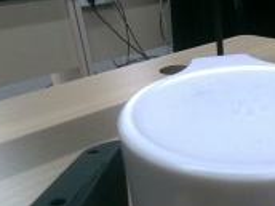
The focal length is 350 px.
distance from camera to the spot at pixel [56, 0]?
A) 138 centimetres B) 75 centimetres
Answer: A
Tell me the distance between the camera and the spot at pixel [7, 30].
A) 132 centimetres B) 205 centimetres
Answer: A
Please identify which of the spot at pixel [52, 29] and the spot at pixel [171, 64] is nearest the camera.
A) the spot at pixel [171, 64] B) the spot at pixel [52, 29]
Answer: A
Tell me the distance from the viewpoint to the spot at pixel [85, 107].
A) 19 centimetres B) 28 centimetres C) 59 centimetres D) 41 centimetres
Answer: D
Tell me the distance from the viewpoint to the spot at pixel [77, 120].
A) 37 centimetres B) 23 centimetres
Answer: A
What's the depth to the spot at pixel [24, 121]?
A) 18 centimetres B) 9 centimetres C) 39 centimetres
Answer: C
Let me check the distance from the spot at pixel [56, 0] to the spot at pixel [7, 30].
A) 14 centimetres B) 20 centimetres C) 10 centimetres D) 29 centimetres
Answer: B
The spot at pixel [171, 64] is how far from the spot at pixel [85, 107]?
A) 13 centimetres B) 18 centimetres
Answer: B
